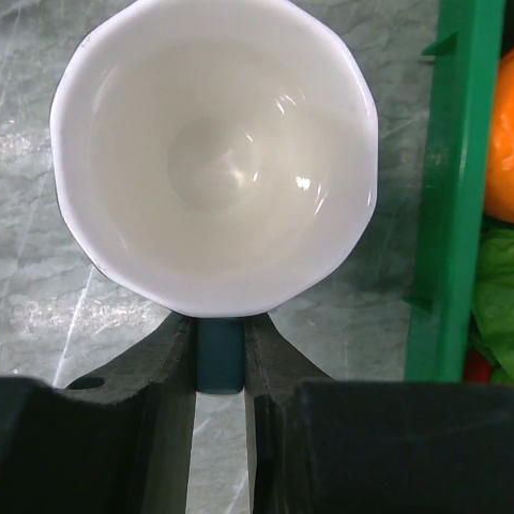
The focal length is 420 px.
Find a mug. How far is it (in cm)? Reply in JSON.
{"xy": [214, 122], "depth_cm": 11.7}
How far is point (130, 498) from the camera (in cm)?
6.6
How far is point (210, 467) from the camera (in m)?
0.252
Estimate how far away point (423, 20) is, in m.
0.213
